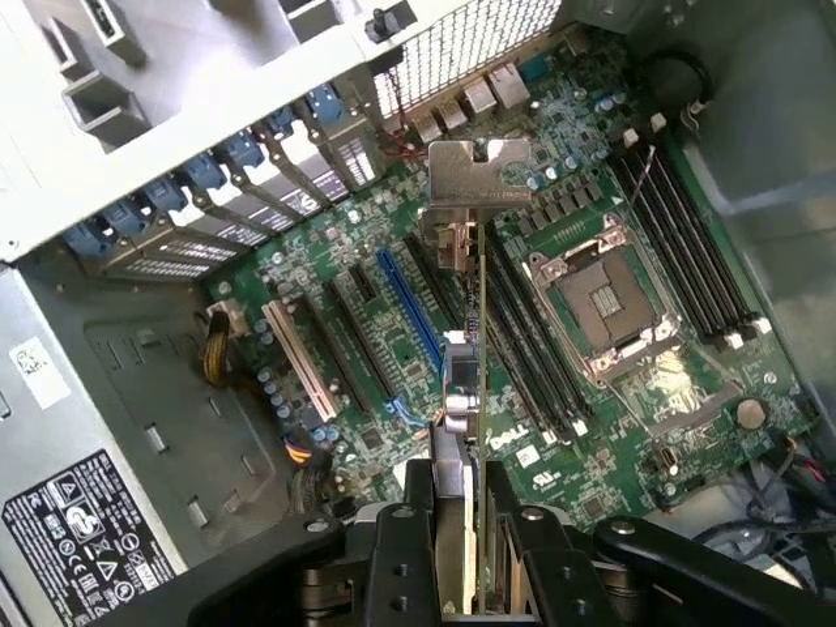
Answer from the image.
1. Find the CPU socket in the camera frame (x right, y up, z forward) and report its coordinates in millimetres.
[125, 15, 340]
